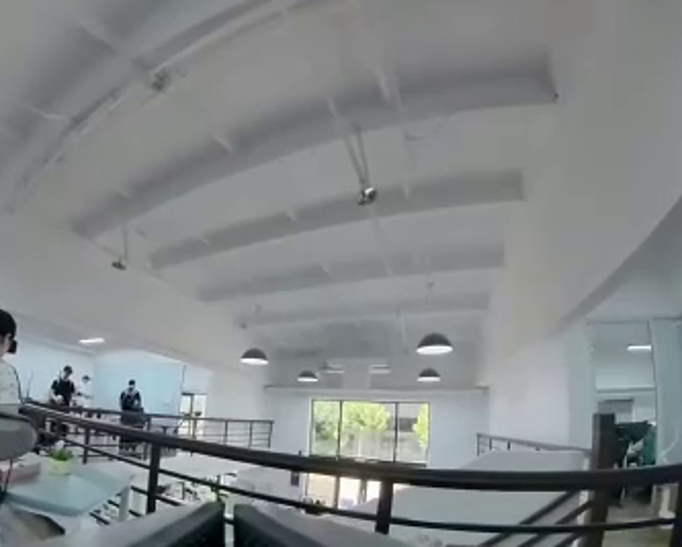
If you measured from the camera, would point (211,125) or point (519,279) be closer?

point (211,125)

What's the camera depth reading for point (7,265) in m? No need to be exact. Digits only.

2.5

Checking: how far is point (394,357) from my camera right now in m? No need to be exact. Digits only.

6.9

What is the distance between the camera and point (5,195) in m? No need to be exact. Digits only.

2.3

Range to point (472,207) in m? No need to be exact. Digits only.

4.2

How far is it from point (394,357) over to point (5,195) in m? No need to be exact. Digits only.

7.4

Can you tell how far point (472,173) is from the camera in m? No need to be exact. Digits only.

3.7

